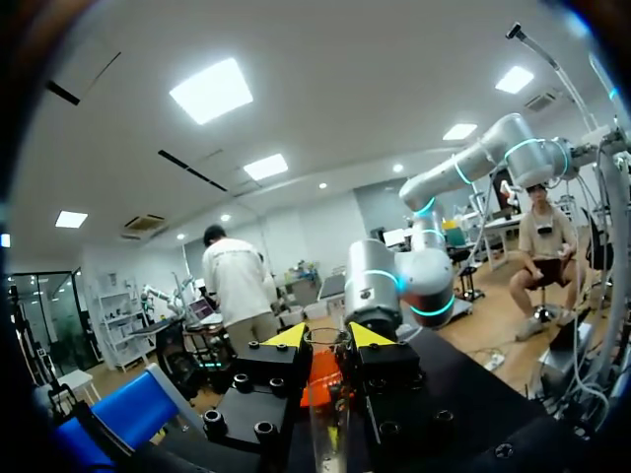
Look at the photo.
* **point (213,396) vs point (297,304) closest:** Point (213,396)
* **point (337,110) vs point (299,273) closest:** Point (337,110)
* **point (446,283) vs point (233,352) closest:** Point (446,283)
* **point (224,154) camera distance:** 2.24 meters
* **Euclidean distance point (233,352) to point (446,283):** 2.73 meters
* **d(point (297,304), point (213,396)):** 2.49 meters
